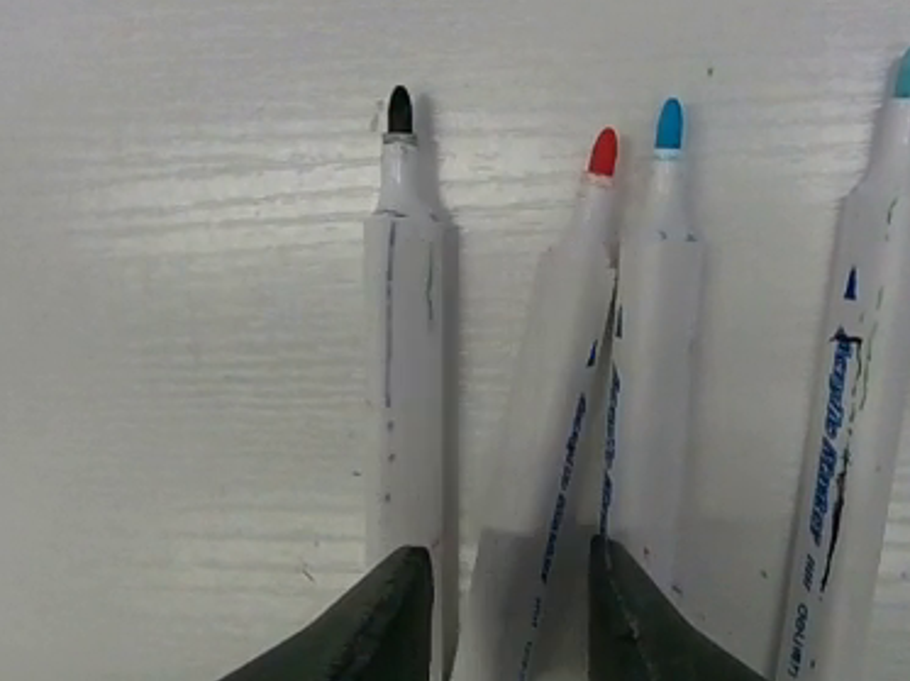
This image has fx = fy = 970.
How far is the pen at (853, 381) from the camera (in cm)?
13.5
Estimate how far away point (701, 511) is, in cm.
15.8
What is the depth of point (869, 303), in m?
0.142
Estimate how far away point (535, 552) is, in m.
0.160
